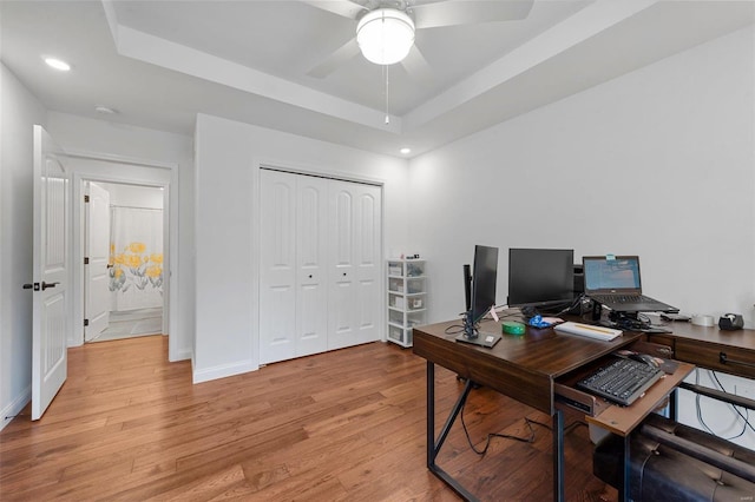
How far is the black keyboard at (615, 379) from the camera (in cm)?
119.5
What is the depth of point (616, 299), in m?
1.900
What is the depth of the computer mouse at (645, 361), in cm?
140.6
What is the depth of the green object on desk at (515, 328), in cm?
162.9
